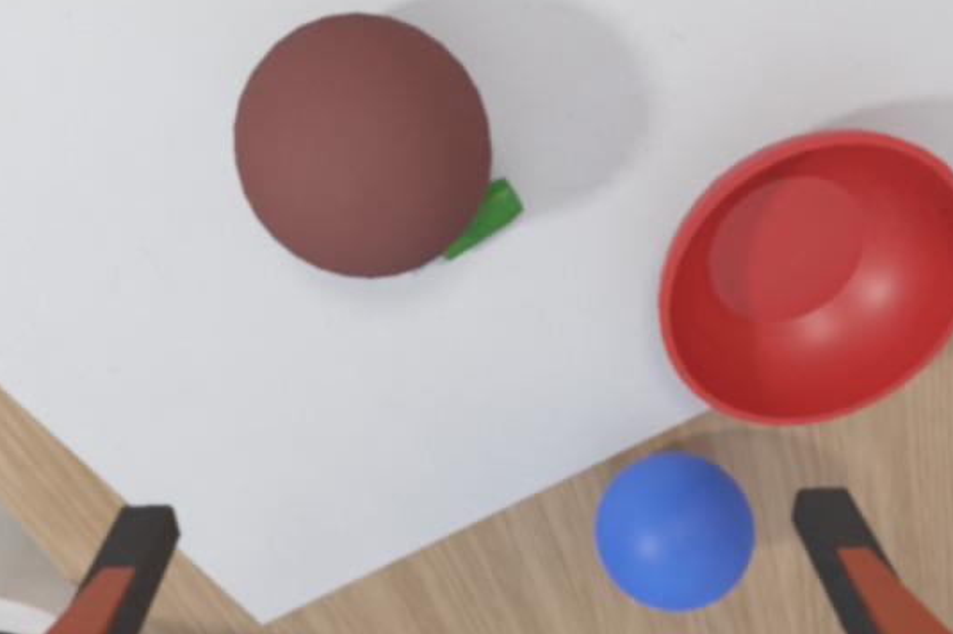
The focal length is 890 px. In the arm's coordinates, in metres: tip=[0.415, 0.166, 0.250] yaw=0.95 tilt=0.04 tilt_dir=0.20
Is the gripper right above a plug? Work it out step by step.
Plug: at (487, 221)
Going straight down, the gripper lands at: (466, 182)
Offset right in the picture ≈ 0.006 m
Offset up in the picture ≈ -0.008 m
Picture right, in the arm's axes = (cos(yaw), sin(yaw)) = (cos(0.95), sin(0.95)) = (0.582, 0.813)
Picture up, in the arm's axes = (-sin(yaw), cos(yaw)) = (-0.813, 0.582)
Move = offset right × picture right + offset up × picture up = 0.006 × (0.582, 0.813) + (-0.008) × (-0.813, 0.582) = (0.010, 0.000) m
New position = tip + move = (0.415, 0.166) + (0.010, 0.000) = (0.425, 0.166) m
Distance to move = √(0.010² + 0.000²) = 0.010 m
Lined up (within 0.02 m)? 0.010 < 0.02, so yes
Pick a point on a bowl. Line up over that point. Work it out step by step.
Bowl: at (818, 276)
Going straight down, the gripper lands at: (466, 182)
Offset right in the picture ≈ 0.116 m
Offset up in the picture ≈ -0.034 m
Picture right, in the arm's axes = (cos(yaw), sin(yaw)) = (cos(0.95), sin(0.95)) = (0.582, 0.813)
Picture up, in the arm's axes = (-sin(yaw), cos(yaw)) = (-0.813, 0.582)
Move = offset right × picture right + offset up × picture up = 0.116 × (0.582, 0.813) + (-0.034) × (-0.813, 0.582) = (0.095, 0.075) m
New position = tip + move = (0.415, 0.166) + (0.095, 0.075) = (0.510, 0.241) m
Distance to move = √(0.095² + 0.075²) = 0.121 m
Lined up before moving (within 0.02 m)? 0.121 ≥ 0.02, so no
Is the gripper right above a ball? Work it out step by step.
Ball: at (362, 145)
Going straight down, the gripper lands at: (466, 182)
Offset right in the picture ≈ -0.023 m
Offset up in the picture ≈ 0.033 m
Picture right, in the arm's axes = (cos(yaw), sin(yaw)) = (cos(0.95), sin(0.95)) = (0.582, 0.813)
Picture up, in the arm's axes = (-sin(yaw), cos(yaw)) = (-0.813, 0.582)
Move = offset right × picture right + offset up × picture up = -0.023 × (0.582, 0.813) + 0.033 × (-0.813, 0.582) = (-0.040, 0.001) m
New position = tip + move = (0.415, 0.166) + (-0.040, 0.001) = (0.375, 0.167) m
Distance to move = √((-0.040)² + 0.001²) = 0.040 m
Lined up (within 0.02 m)? 0.040 ≥ 0.02, so no
